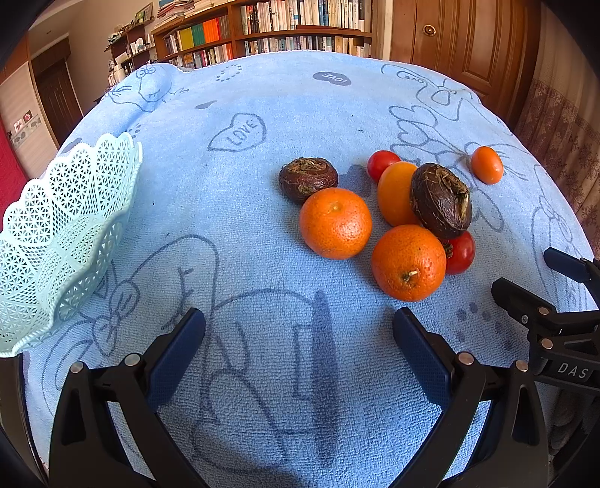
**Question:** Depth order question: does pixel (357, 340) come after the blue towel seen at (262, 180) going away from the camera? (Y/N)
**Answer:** N

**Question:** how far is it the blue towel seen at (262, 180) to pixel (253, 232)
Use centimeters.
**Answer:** 4.9 cm

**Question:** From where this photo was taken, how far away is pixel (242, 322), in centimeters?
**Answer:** 10.8 cm

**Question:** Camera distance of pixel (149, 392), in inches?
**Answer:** 2.0 in

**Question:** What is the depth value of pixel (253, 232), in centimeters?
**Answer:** 14.1 cm

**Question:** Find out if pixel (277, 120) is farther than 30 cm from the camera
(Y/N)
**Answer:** N

